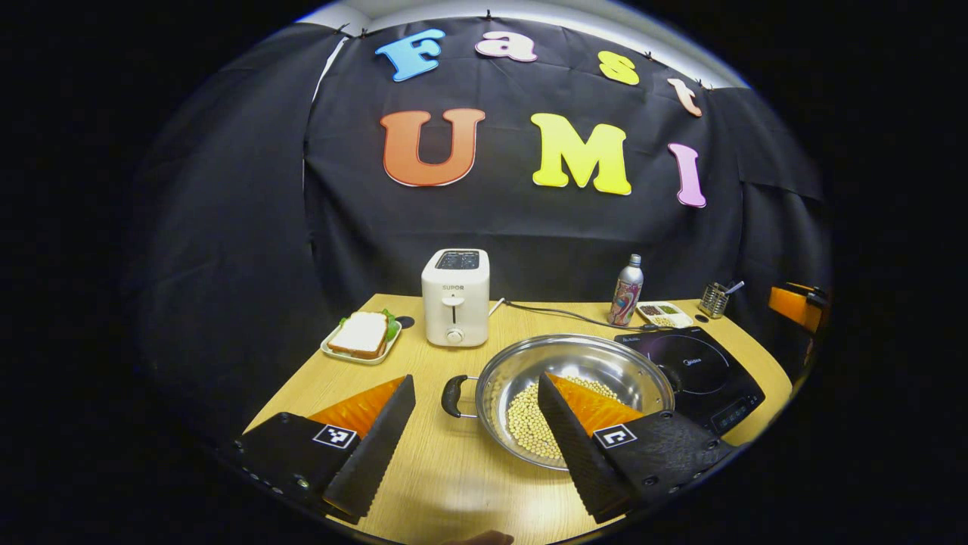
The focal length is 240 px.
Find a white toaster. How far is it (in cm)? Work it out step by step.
Location: (455, 278)
Edge pixels: (423, 297), (488, 297)
Size in pixels = 488 - 423 = 65 px
Physical size ≈ 11.2 cm
Distance from the camera = focal length × physical size / size in pixels = 240 × 11.2 / 65 = 41.4 cm
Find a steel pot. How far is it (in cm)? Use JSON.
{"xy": [586, 356], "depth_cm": 34.1}
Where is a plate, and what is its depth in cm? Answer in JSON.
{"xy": [660, 312], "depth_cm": 50.9}
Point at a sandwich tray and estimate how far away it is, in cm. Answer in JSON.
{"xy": [327, 350], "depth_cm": 37.2}
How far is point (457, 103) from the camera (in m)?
0.546
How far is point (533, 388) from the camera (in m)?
0.316
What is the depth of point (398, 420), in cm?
10.4
